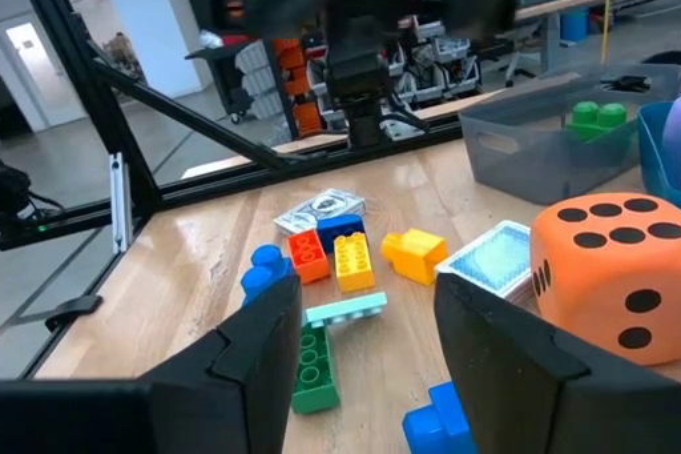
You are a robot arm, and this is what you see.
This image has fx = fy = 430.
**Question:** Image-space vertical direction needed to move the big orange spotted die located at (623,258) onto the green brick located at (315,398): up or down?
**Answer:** Down.

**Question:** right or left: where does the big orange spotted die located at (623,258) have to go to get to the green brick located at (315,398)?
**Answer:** Left.

